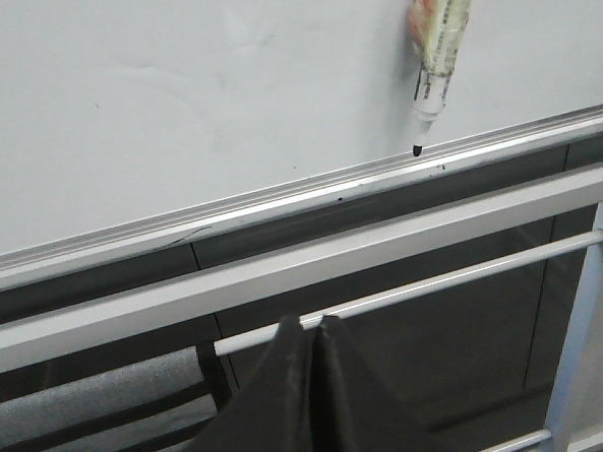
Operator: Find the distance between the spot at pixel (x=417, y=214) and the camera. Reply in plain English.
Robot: The spot at pixel (x=417, y=214) lies at roughly 31.5 centimeters from the camera.
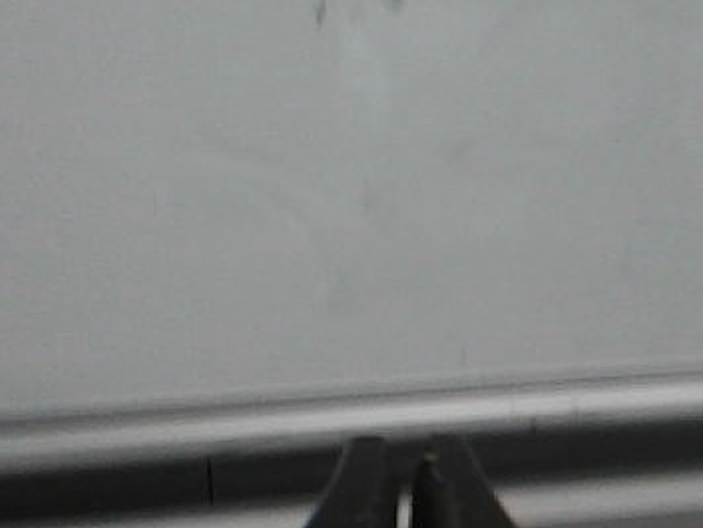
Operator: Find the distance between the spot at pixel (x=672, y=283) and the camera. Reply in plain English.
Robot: The spot at pixel (x=672, y=283) lies at roughly 28.0 centimeters from the camera.
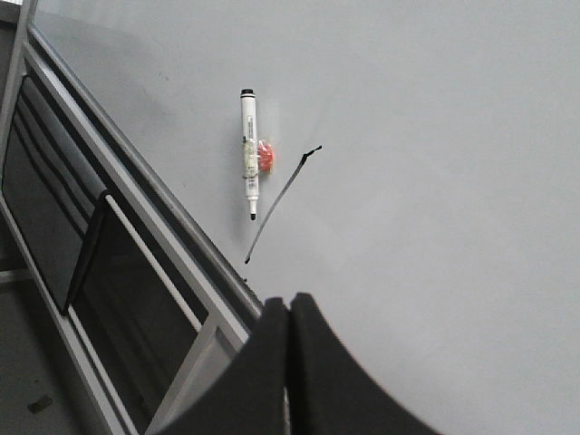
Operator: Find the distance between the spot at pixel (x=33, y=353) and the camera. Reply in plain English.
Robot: The spot at pixel (x=33, y=353) lies at roughly 118.2 centimeters from the camera.
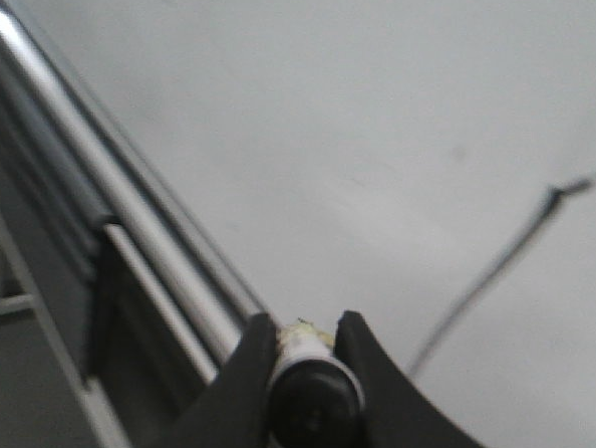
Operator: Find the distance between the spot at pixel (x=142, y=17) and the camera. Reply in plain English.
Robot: The spot at pixel (x=142, y=17) lies at roughly 34.6 centimeters from the camera.
